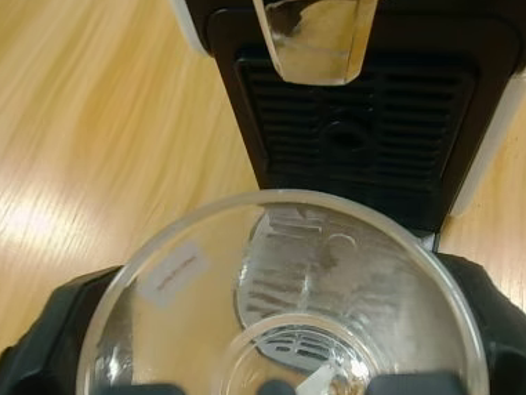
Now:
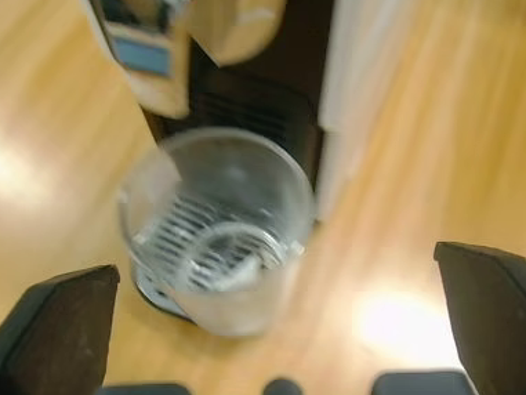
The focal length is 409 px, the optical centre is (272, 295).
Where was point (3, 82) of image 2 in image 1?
[53, 127]
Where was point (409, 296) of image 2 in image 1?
out of view
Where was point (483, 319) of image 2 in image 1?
on the gripper
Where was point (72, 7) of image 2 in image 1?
[111, 34]
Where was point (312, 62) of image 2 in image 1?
out of view
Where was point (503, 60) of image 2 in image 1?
out of view
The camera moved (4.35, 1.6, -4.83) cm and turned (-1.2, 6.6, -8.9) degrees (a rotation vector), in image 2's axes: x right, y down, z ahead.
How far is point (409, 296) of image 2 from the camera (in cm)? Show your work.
Same point in image 1: out of view, so can't triangulate
Depth ≈ 25.7 cm
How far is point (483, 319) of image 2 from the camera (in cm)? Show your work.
Same point in image 1: it moves with the camera, so can't triangulate
Depth ≈ 9.8 cm
